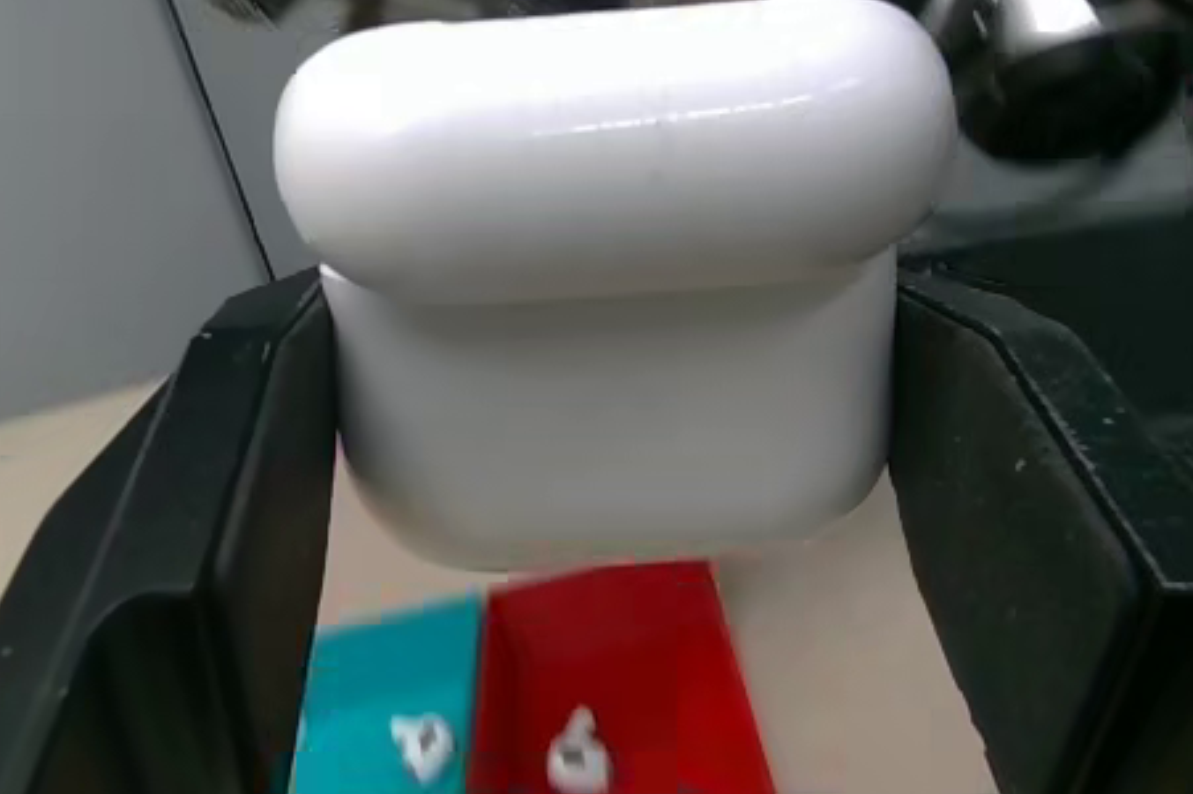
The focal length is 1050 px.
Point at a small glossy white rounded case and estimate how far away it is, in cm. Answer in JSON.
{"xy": [604, 236], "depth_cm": 7.7}
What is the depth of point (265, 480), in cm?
6.9
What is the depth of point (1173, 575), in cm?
5.8
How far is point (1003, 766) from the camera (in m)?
0.073
